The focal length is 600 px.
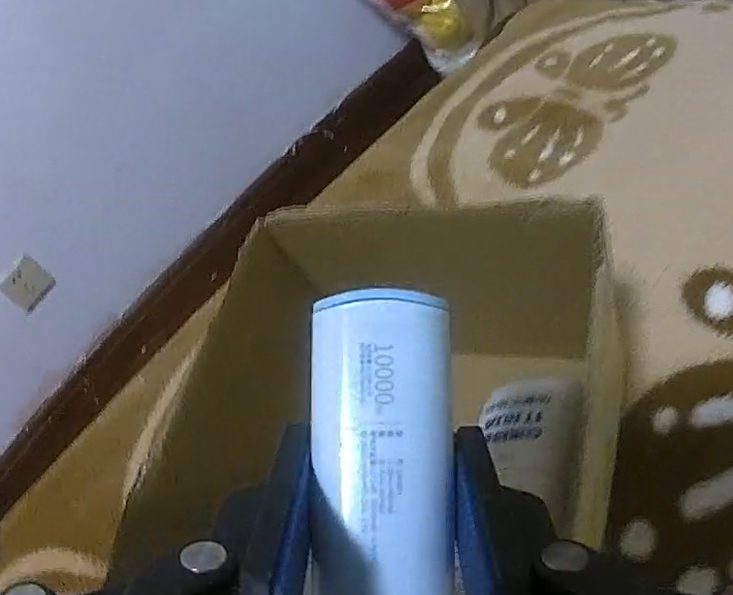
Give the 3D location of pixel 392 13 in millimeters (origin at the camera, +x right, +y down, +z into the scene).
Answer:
(49, -566, 1096)

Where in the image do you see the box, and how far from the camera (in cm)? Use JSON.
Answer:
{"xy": [539, 267], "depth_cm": 21.7}

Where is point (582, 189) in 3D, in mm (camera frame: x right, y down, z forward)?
(125, -63, 328)

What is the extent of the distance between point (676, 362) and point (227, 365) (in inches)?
7.63

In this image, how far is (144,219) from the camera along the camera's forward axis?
1.102 meters

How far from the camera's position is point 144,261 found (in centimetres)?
113.9

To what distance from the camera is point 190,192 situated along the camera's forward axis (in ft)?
3.726

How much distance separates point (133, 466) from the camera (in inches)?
14.60

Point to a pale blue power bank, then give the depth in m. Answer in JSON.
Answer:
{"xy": [381, 500], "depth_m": 0.098}

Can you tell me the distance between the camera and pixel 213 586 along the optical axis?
0.237 ft

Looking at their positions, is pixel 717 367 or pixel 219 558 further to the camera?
pixel 717 367

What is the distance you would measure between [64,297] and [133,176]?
0.891 feet

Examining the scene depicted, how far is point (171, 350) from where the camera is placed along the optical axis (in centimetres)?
43.2

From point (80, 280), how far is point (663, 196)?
105.1 centimetres

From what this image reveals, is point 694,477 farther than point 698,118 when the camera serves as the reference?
No

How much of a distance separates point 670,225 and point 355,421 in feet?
0.814

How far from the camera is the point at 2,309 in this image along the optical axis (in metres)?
0.986

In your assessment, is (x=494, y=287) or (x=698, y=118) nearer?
(x=494, y=287)

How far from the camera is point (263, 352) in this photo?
25.3 centimetres
